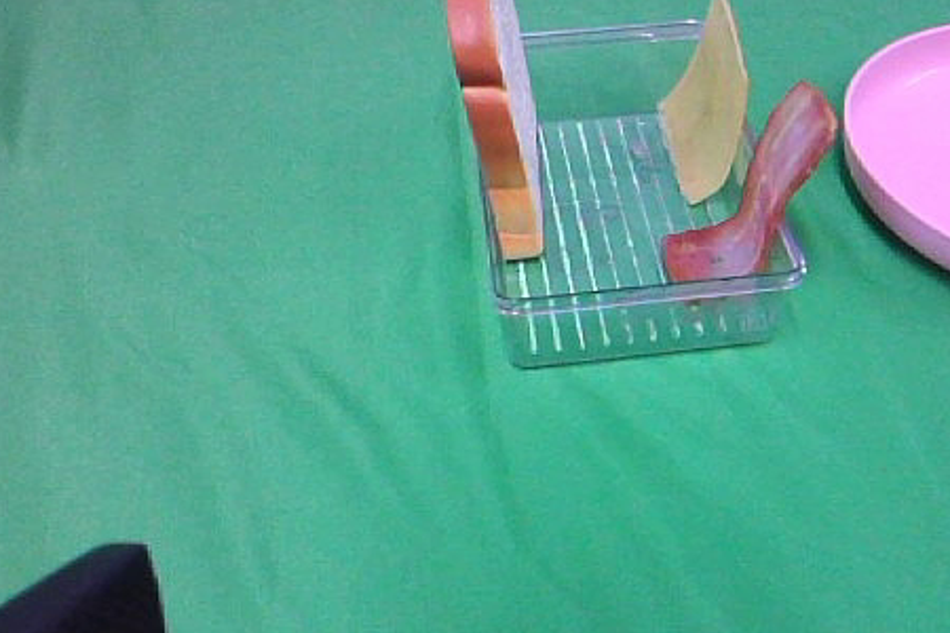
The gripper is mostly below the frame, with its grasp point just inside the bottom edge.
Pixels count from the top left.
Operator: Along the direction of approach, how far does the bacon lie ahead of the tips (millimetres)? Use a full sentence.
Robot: Counting only the direction the gripper points, the bacon is ahead of the jaw tips by 347 millimeters.
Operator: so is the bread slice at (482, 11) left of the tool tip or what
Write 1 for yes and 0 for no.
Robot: 1
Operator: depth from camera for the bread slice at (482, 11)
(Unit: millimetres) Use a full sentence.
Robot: From the lens, the bread slice at (482, 11) is about 410 millimeters away.
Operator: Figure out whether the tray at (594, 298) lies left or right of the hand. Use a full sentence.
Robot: Aligning the TCP with the tray at (594, 298) requires a shift to the right.
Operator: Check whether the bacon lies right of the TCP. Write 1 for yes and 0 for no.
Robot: 1
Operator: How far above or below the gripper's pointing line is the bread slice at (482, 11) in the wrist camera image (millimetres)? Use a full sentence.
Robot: To line the gripper up with the bread slice at (482, 11) in its own frame, it must move 46 millimeters up.
